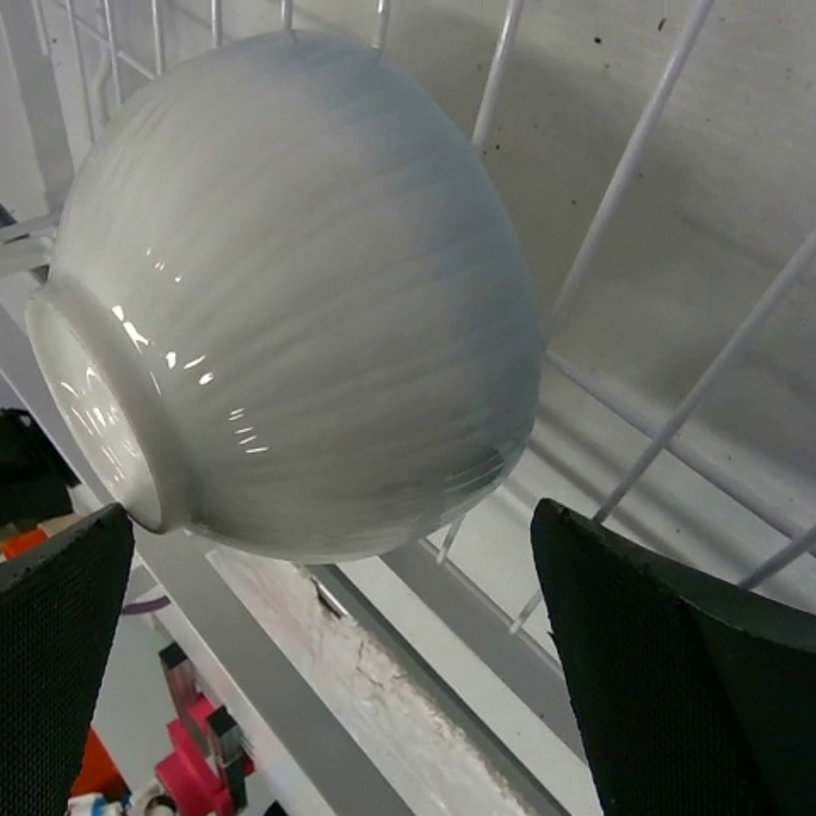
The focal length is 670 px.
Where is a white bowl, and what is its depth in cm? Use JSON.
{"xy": [283, 322], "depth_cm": 10.6}
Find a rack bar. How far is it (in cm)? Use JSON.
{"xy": [634, 152], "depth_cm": 13.4}
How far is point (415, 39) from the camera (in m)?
0.167
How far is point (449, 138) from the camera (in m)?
0.114
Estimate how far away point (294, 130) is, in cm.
10.6
